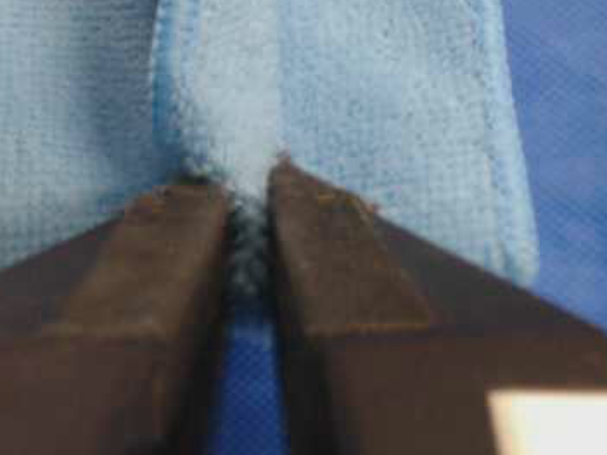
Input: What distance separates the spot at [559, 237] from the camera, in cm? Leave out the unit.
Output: 17.3
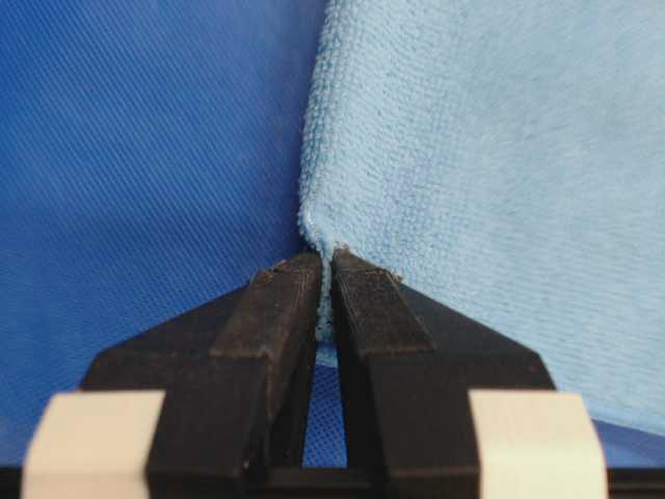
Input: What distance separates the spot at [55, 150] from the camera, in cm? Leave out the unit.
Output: 16.8
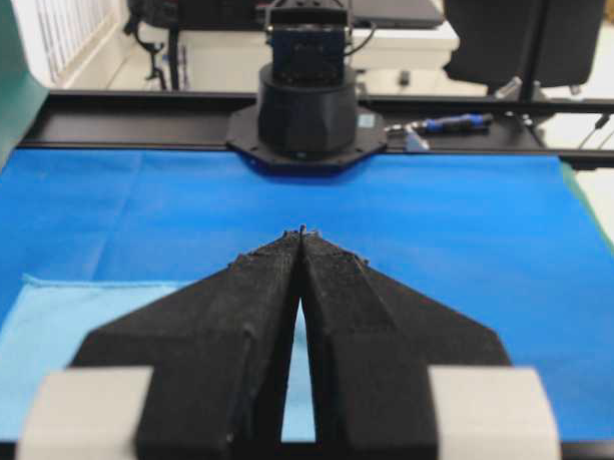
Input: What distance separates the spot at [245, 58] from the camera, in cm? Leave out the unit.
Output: 149.4
